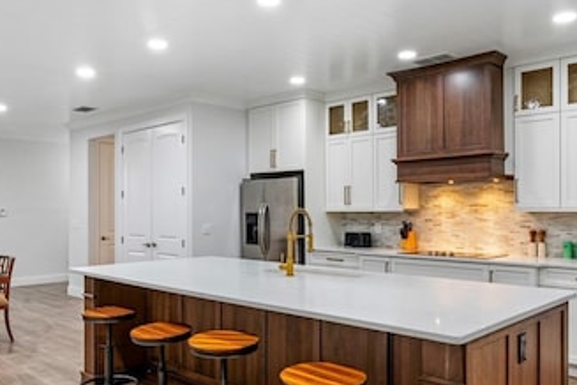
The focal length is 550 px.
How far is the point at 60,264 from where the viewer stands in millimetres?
9595

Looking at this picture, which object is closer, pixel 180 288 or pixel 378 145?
pixel 180 288

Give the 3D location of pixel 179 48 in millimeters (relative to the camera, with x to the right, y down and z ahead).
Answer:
(-899, -1167, 4513)

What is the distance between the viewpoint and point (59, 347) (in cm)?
512

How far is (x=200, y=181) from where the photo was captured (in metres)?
6.20

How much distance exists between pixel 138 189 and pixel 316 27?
3.78m

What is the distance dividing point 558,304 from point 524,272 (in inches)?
74.1

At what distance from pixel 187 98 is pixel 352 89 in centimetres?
182

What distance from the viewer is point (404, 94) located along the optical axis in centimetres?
527

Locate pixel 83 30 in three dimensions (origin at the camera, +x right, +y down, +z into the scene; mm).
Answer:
(-1517, -1187, 4066)

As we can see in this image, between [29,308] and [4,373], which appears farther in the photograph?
[29,308]

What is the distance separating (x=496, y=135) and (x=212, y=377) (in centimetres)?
306

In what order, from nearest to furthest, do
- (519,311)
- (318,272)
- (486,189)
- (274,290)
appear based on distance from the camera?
1. (519,311)
2. (274,290)
3. (318,272)
4. (486,189)

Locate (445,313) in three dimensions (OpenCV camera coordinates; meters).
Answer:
(0.62, 0.49, 2.21)

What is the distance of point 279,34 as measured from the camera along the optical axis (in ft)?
13.7

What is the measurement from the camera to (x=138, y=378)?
13.0 ft

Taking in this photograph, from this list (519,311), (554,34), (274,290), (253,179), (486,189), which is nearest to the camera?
(519,311)

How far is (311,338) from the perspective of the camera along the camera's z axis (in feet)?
9.56

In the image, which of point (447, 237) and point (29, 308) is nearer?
point (447, 237)

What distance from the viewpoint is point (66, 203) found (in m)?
9.74

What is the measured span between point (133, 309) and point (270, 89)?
9.99ft

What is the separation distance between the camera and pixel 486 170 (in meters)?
4.72

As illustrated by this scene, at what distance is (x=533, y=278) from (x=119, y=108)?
520 centimetres
